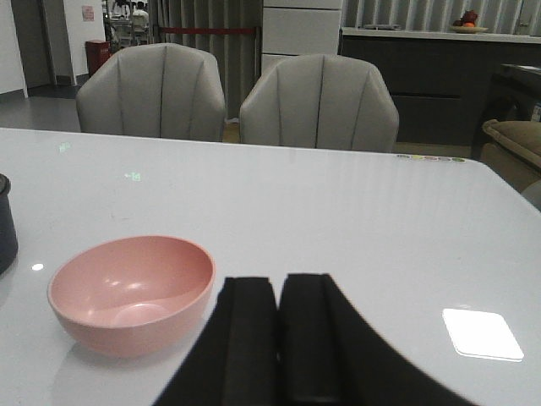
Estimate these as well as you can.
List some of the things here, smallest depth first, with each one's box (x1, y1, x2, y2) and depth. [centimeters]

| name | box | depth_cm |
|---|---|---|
| pink bowl | [48, 236, 216, 357] | 38.9 |
| white square | [443, 309, 524, 362] | 38.9 |
| gray chair | [522, 180, 541, 211] | 70.7 |
| gray chair | [239, 54, 398, 152] | 133.1 |
| brown cushion | [480, 142, 541, 192] | 136.0 |
| brown cushion | [483, 119, 541, 168] | 139.5 |
| gray chair | [76, 43, 225, 141] | 140.2 |

